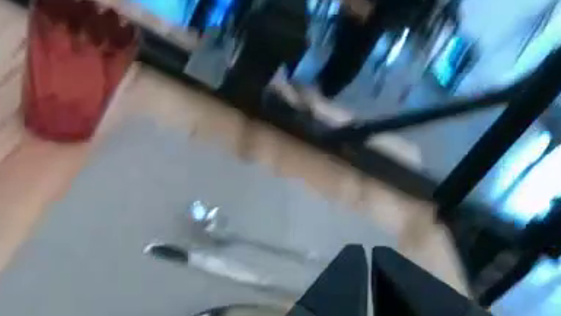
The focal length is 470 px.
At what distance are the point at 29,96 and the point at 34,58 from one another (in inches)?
1.42

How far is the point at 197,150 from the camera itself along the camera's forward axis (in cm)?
56.4

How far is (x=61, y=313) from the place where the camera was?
12.94 inches

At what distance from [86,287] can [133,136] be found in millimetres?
210

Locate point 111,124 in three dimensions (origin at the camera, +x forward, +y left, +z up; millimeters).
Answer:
(523, 177, 35)

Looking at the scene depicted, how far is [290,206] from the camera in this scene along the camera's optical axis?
22.31 inches

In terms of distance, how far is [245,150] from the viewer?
0.619 metres

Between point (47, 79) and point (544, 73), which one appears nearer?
point (47, 79)

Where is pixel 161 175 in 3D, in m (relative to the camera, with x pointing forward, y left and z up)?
(0.495, 0.120, -0.018)

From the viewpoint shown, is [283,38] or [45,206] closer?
[45,206]

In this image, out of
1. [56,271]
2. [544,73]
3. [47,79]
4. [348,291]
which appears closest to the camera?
[348,291]

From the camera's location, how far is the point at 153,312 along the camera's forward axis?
0.362 meters

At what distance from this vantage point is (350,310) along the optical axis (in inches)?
2.74

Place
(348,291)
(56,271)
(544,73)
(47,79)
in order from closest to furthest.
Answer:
(348,291) → (56,271) → (47,79) → (544,73)

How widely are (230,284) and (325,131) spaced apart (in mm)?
388

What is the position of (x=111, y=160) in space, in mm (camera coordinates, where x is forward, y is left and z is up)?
(478, 163, -4)

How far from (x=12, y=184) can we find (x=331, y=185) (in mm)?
385

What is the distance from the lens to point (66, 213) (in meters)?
0.400

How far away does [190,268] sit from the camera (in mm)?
414

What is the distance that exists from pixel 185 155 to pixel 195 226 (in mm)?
112

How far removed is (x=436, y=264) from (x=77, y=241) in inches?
18.00

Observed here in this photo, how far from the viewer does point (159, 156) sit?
52.0cm

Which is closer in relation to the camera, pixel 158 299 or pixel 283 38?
pixel 158 299
